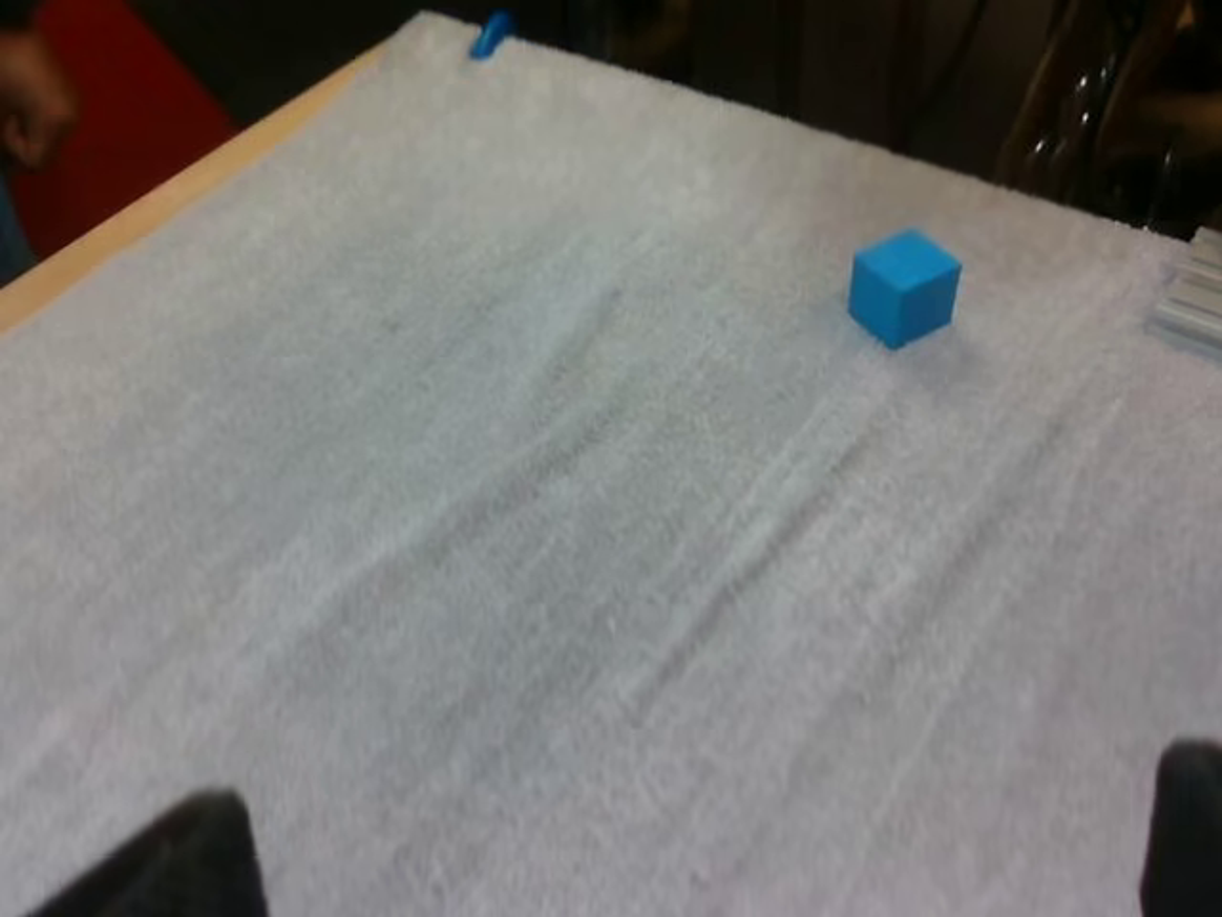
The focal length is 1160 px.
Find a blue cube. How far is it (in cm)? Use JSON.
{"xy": [905, 281], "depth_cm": 48.2}
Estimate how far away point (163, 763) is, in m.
0.391
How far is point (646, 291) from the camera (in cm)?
52.9
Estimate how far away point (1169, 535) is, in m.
0.427
